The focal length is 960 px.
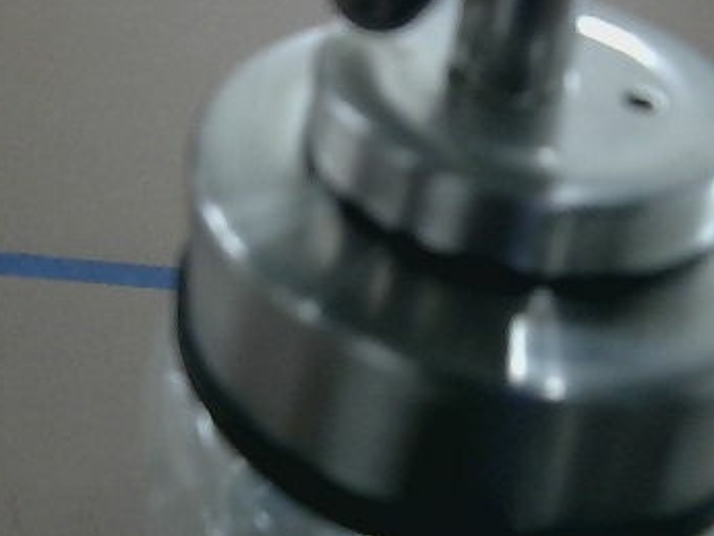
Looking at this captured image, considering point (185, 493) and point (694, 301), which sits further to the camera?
point (185, 493)

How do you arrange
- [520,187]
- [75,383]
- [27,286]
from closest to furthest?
1. [520,187]
2. [75,383]
3. [27,286]

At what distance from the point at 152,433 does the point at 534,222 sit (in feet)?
0.593

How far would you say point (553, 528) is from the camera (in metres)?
0.114

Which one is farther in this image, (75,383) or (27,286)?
(27,286)

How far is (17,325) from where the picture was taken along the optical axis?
280mm

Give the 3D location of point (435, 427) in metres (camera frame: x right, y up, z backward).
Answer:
(0.008, -0.017, -0.103)

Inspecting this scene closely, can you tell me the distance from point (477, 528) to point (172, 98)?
0.299m

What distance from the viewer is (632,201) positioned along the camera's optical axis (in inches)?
3.97

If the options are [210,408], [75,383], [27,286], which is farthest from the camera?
[27,286]

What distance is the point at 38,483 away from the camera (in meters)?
0.241

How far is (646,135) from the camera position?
0.105m

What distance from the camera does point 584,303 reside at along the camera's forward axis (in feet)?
0.347

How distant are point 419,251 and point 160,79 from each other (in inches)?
12.21

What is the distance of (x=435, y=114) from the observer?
10.3cm

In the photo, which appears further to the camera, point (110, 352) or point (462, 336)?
point (110, 352)

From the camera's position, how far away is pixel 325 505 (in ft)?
0.382

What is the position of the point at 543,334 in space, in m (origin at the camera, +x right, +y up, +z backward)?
(0.020, -0.007, -0.103)

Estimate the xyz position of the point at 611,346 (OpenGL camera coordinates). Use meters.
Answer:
(0.028, -0.009, -0.105)

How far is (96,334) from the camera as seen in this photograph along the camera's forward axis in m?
0.282

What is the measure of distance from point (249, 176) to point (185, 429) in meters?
0.161

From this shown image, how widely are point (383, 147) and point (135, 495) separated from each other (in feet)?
0.549

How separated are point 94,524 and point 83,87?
20.3 cm
